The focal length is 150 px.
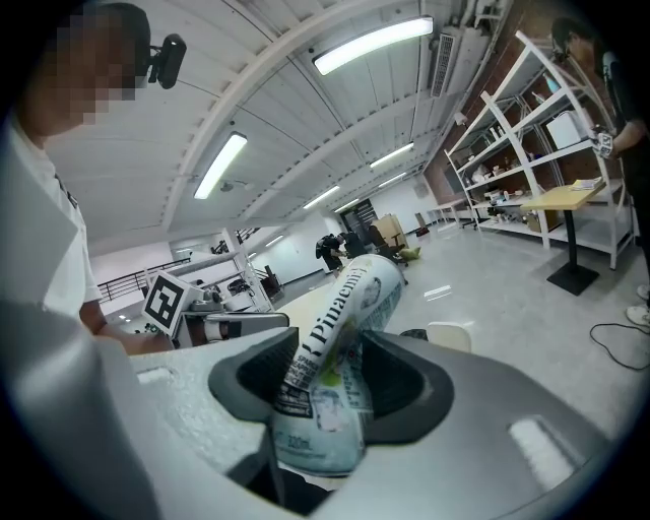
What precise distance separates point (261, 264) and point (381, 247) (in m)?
3.990

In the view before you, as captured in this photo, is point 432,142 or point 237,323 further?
point 432,142

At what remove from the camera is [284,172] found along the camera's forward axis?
2637mm

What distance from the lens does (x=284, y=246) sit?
4.662m

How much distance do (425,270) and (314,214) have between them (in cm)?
318.9

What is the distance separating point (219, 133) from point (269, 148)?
766 millimetres

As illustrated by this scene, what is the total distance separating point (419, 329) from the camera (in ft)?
3.024

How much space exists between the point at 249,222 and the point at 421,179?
17.783 feet

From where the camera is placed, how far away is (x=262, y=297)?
290.6 cm

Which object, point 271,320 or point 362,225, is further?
point 362,225

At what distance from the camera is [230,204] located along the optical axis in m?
2.713

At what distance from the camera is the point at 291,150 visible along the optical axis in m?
2.146

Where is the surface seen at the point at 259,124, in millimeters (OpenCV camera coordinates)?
(-808, -1502, 1387)

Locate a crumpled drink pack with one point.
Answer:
(336, 355)

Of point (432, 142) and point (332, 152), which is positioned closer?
point (332, 152)

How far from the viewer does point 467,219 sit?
360.6cm

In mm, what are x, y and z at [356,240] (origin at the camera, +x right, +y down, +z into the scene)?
(423, -205, 2300)

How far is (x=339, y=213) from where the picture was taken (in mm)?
4798
